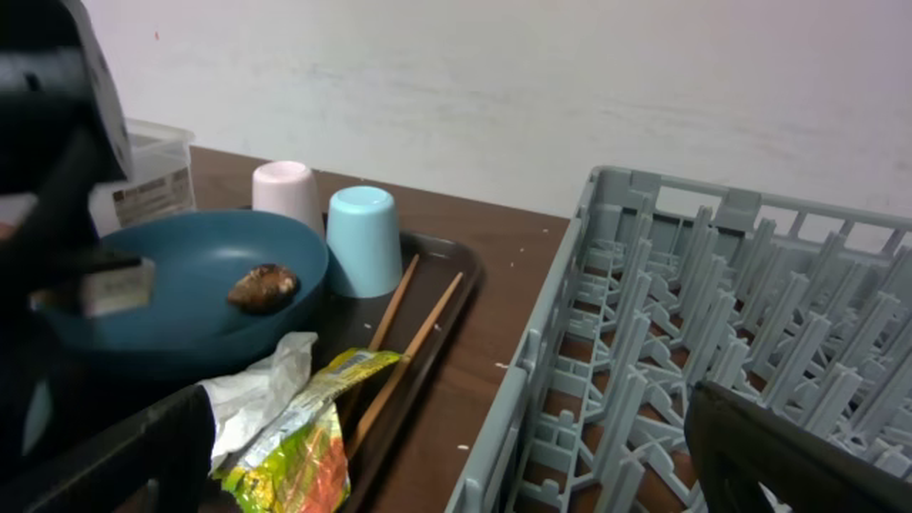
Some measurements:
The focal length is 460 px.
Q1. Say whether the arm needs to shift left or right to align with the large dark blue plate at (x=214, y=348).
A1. left

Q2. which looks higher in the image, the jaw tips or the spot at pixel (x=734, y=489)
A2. the jaw tips

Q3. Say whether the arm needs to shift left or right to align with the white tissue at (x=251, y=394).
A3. left

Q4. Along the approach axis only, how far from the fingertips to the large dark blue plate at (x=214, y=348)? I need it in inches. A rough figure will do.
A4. roughly 7 inches

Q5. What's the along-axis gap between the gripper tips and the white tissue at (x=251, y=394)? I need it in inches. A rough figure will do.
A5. roughly 5 inches

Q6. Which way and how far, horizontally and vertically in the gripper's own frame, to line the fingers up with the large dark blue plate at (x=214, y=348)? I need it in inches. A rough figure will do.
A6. 6 inches left, then 4 inches down

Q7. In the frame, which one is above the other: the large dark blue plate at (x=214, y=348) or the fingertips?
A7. the large dark blue plate at (x=214, y=348)

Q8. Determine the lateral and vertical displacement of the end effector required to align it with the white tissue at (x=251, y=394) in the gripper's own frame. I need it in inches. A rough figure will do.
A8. 5 inches left, then 4 inches down

